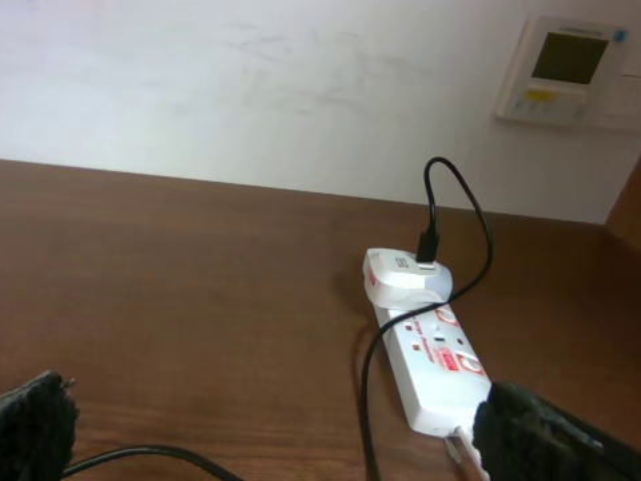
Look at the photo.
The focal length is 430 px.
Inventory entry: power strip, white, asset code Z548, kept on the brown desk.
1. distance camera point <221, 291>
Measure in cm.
39.3 centimetres.
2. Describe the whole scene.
A brown wood-look surface meets a pale wall, and a white power strip with an adapter and a black cable lies on it. A white control panel with a dark display is mounted on the wall at the upper right. Dark, rough-edged gripper fingers show at the lower left and lower right.
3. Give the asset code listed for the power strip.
Z548
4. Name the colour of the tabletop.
Dark brown
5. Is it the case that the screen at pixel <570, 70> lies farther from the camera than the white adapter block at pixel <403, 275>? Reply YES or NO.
YES.
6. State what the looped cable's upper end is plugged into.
The cable is plugged into the white adapter at the far end of the power strip.
